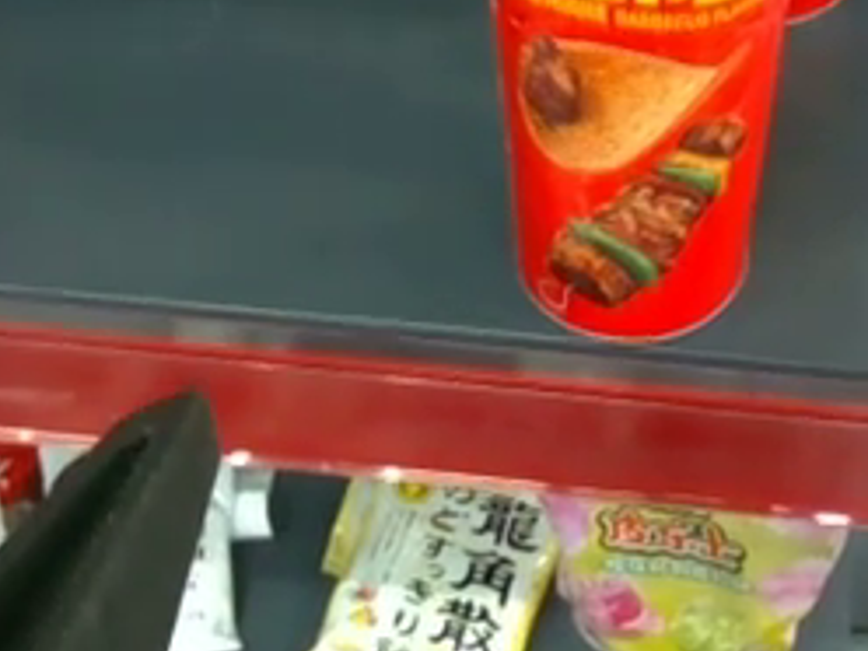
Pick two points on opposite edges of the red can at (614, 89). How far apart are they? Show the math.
Physical size ≈ 5.5 cm
Edges: (505, 89), (771, 89)
Size in pixels = 771 − 505 = 266 px
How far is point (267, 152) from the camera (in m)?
0.359
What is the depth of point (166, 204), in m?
0.349
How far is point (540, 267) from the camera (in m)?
0.295
